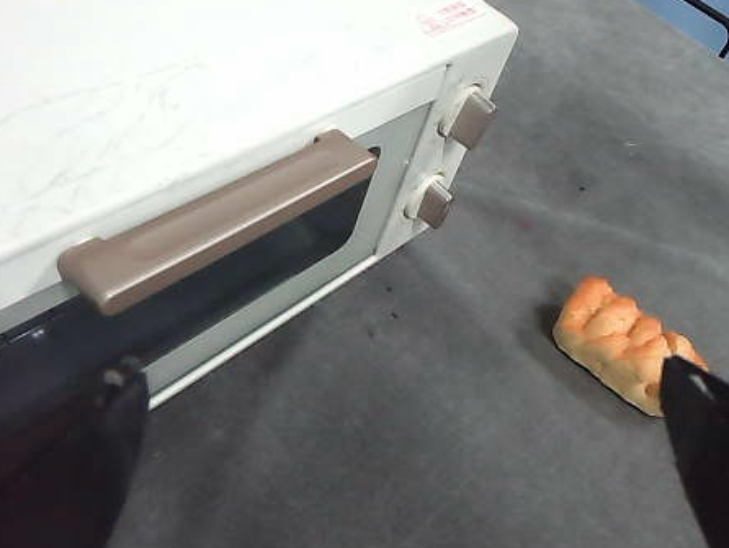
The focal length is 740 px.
From the fingertips, the distance to the bread comes to 41 centimeters.
The Euclidean distance from the gripper fingertips to the handle at column 129, row 267 is 17 centimeters.
